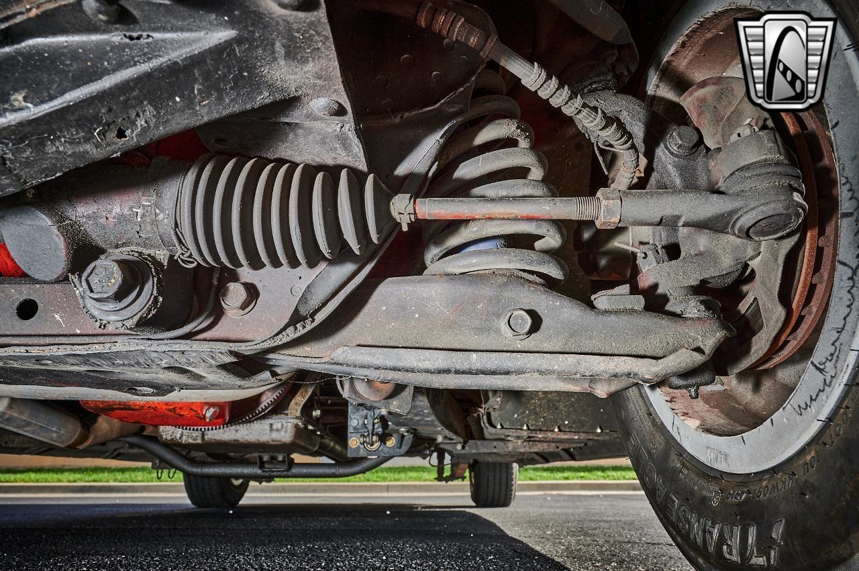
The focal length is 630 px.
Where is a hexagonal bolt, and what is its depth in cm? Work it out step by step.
Pixel: (109, 280)
Endpoints: (80, 282), (138, 276)
Apparent size = √((138 − 80)² + (282 − 276)²) = 58 px
True size ≈ 4.5 cm
Depth = focal length × true size / apparent size = 630 × 4.5 / 58 = 48.9 cm
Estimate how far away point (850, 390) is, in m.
0.424
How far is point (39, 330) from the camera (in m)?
0.554
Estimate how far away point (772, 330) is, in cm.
52.2
